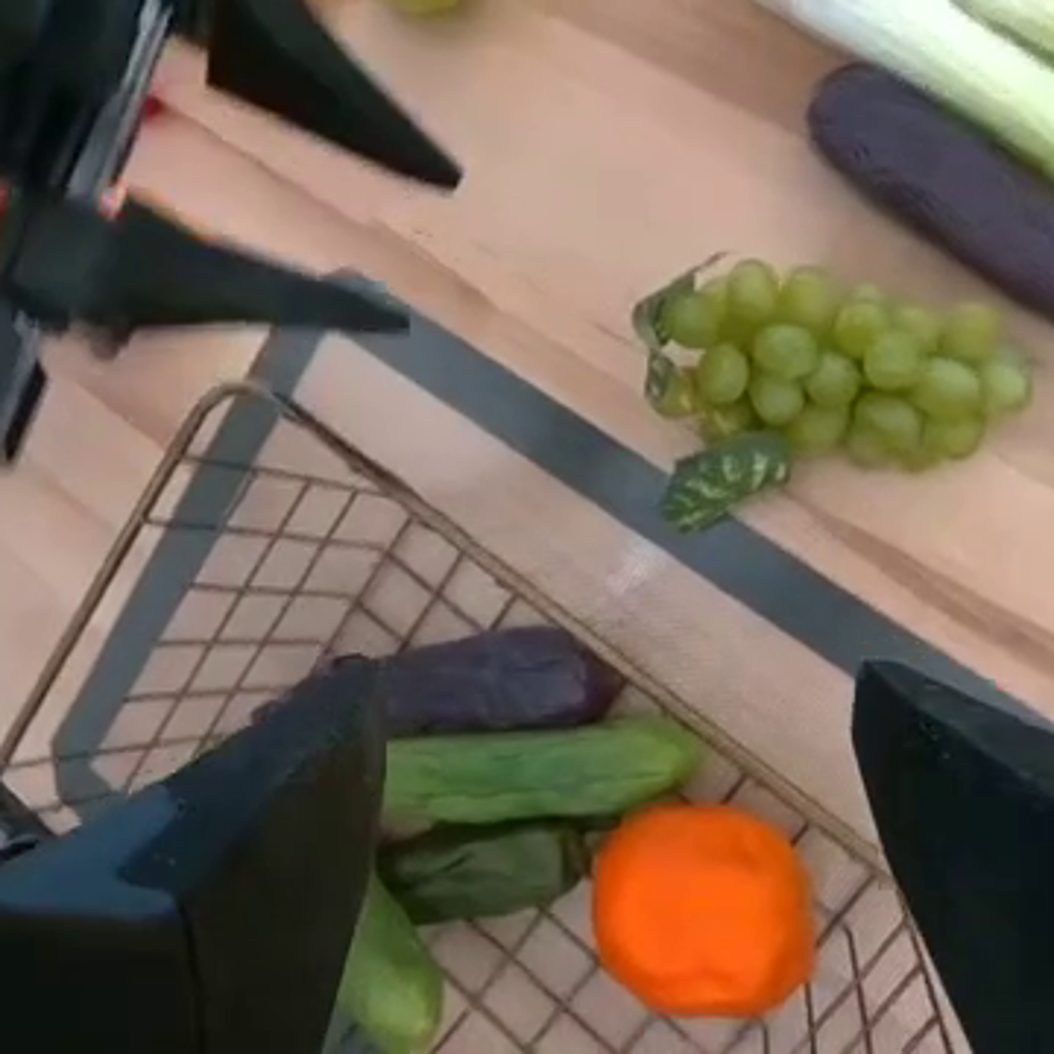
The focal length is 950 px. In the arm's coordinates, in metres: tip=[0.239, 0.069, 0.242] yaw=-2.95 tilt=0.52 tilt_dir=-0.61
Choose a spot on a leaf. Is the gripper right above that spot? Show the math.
Leaf: at (736, 469)
Going straight down, the gripper lands at: (834, 591)
Gap right in the image ≈ -0.028 m
Gap up in the image ≈ 0.042 m
Image right, in the arm's axes = (cos(yaw), sin(yaw)) = (cos(-2.95), sin(-2.95)) = (-0.982, -0.190)
Image up, in the arm's axes = (-sin(yaw), cos(yaw)) = (0.190, -0.982)
Move = gap right × image right + gap up × image up = -0.028 × (-0.982, -0.190) + 0.042 × (0.190, -0.982) = (0.035, -0.036) m
Target = tip + move = (0.239, 0.069) + (0.035, -0.036) = (0.274, 0.033) m
Distance to move = √(0.035² + (-0.036)²) = 0.050 m
Lined up (within 0.02 m)? 0.050 ≥ 0.02, so no
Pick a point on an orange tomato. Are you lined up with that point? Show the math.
Orange tomato: at (704, 882)
Going straight down, the gripper lands at: (834, 591)
Gap right in the image ≈ -0.034 m
Gap up in the image ≈ -0.089 m
Image right, in the arm's axes = (cos(yaw), sin(yaw)) = (cos(-2.95), sin(-2.95)) = (-0.982, -0.190)
Image up, in the arm's axes = (-sin(yaw), cos(yaw)) = (0.190, -0.982)
Move = gap right × image right + gap up × image up = -0.034 × (-0.982, -0.190) + (-0.089) × (0.190, -0.982) = (0.016, 0.094) m
Target = tip + move = (0.239, 0.069) + (0.016, 0.094) = (0.255, 0.163) m
Distance to move = √(0.016² + 0.094²) = 0.095 m
Lined up (within 0.02 m)? 0.095 ≥ 0.02, so no
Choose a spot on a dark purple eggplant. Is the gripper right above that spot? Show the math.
Dark purple eggplant: at (906, 147)
Going straight down, the gripper lands at: (834, 591)
Gap right in the image ≈ 0.026 m
Gap up in the image ≈ 0.150 m
Image right, in the arm's axes = (cos(yaw), sin(yaw)) = (cos(-2.95), sin(-2.95)) = (-0.982, -0.190)
Image up, in the arm's axes = (-sin(yaw), cos(yaw)) = (0.190, -0.982)
Move = gap right × image right + gap up × image up = 0.026 × (-0.982, -0.190) + 0.150 × (0.190, -0.982) = (0.003, -0.152) m
Target = tip + move = (0.239, 0.069) + (0.003, -0.152) = (0.242, -0.083) m
Distance to move = √(0.003² + (-0.152)²) = 0.152 m
Lined up (within 0.02 m)? 0.152 ≥ 0.02, so no
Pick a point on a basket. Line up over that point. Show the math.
Basket: at (332, 569)
Going straight down, the gripper lands at: (834, 591)
Gap right in the image ≈ -0.211 m
Gap up in the image ≈ 0.005 m
Image right, in the arm's axes = (cos(yaw), sin(yaw)) = (cos(-2.95), sin(-2.95)) = (-0.982, -0.190)
Image up, in the arm's axes = (-sin(yaw), cos(yaw)) = (0.190, -0.982)
Move = gap right × image right + gap up × image up = -0.211 × (-0.982, -0.190) + 0.005 × (0.190, -0.982) = (0.208, 0.035) m
Target = tip + move = (0.239, 0.069) + (0.208, 0.035) = (0.447, 0.104) m
Distance to move = √(0.208² + 0.035²) = 0.211 m
Lined up already (within 0.02 m)? 0.211 ≥ 0.02, so no
